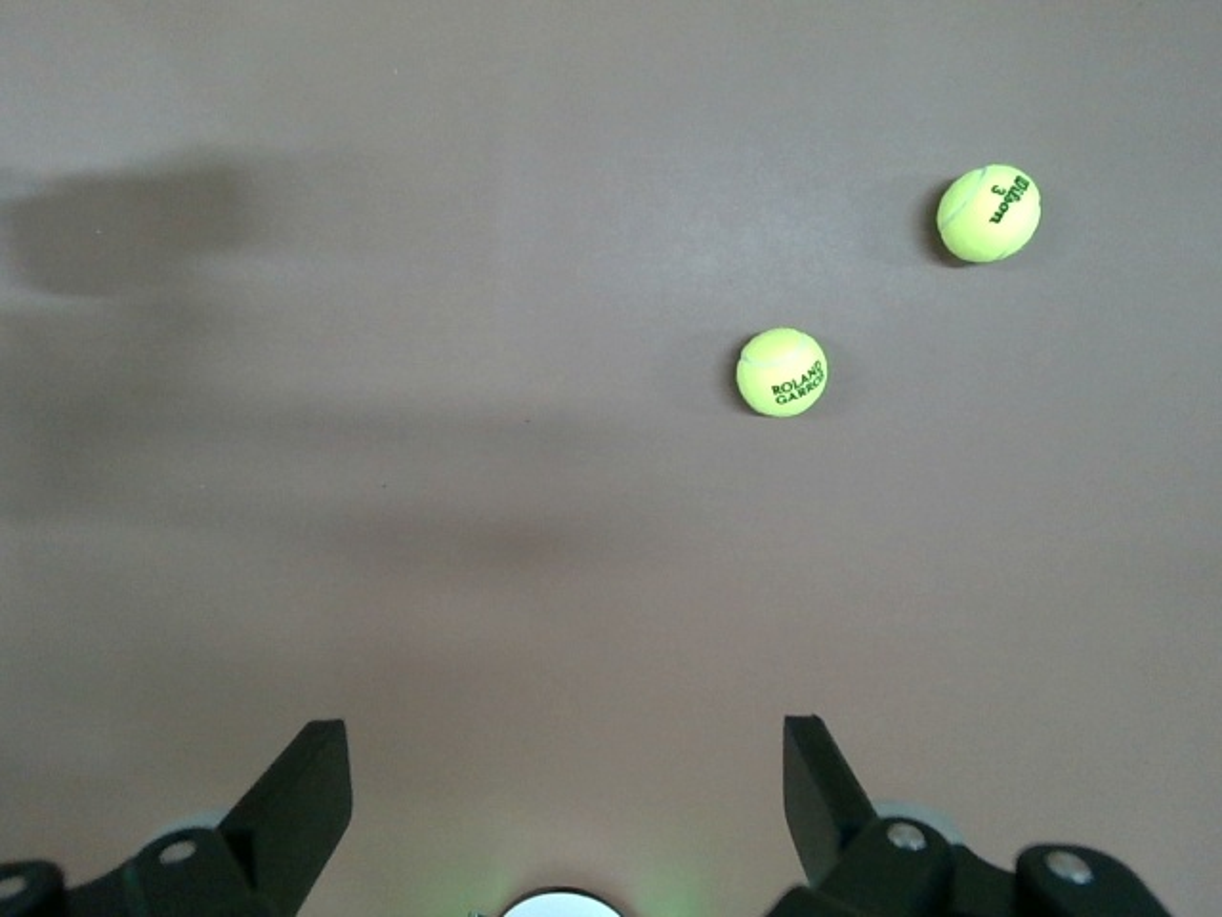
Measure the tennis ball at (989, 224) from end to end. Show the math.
True size ≈ 6.7 cm
Edge pixels: (989, 165), (989, 260)
Size in pixels = 260 - 165 = 95 px
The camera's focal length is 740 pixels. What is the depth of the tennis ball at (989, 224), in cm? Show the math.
Distance from the camera = focal length * true size / size in pixels = 740 * 6.7 / 95 = 52.2 cm
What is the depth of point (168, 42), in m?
0.572
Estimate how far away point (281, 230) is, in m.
0.597
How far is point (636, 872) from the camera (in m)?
0.702
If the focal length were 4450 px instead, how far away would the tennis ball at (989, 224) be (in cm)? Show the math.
Distance from the camera = focal length * true size / size in pixels = 4450 * 6.7 / 95 = 313.8 cm
